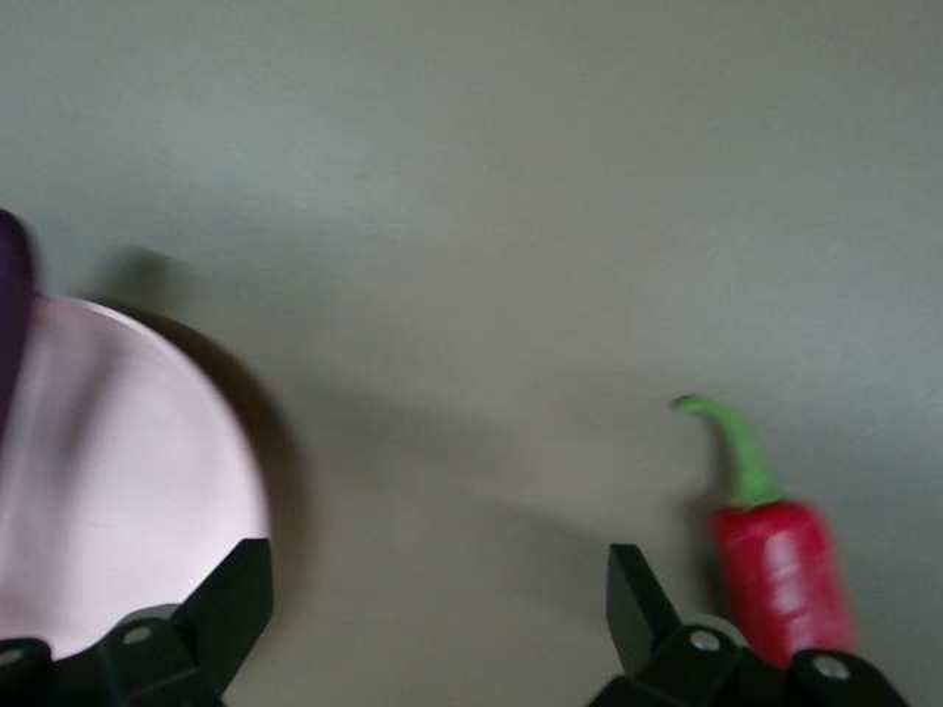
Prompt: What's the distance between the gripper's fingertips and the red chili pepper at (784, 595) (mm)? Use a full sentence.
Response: The red chili pepper at (784, 595) sits 137 millimeters from the gripper's fingertips.

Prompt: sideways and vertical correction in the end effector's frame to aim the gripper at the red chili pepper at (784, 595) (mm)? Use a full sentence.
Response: The alignment correction needed for the red chili pepper at (784, 595) in the gripper frame is 126 millimeters to the right and 30 millimeters down.

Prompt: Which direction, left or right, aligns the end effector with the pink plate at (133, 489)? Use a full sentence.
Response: The lateral correction needed for the pink plate at (133, 489) is to the left.

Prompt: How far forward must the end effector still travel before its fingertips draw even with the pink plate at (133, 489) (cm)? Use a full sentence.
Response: Looking down the gripper's axis, the fingertips are behind the pink plate at (133, 489) by 10.6 centimeters.

